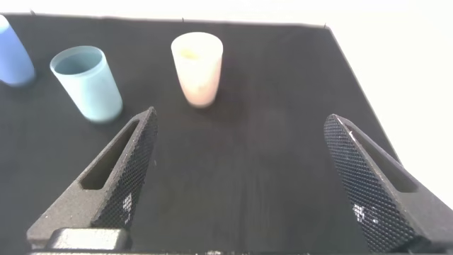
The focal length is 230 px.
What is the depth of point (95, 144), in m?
0.36
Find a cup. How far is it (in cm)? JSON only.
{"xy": [79, 66], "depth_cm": 35.7}
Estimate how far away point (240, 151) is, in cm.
36.5
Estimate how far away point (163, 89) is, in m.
0.45
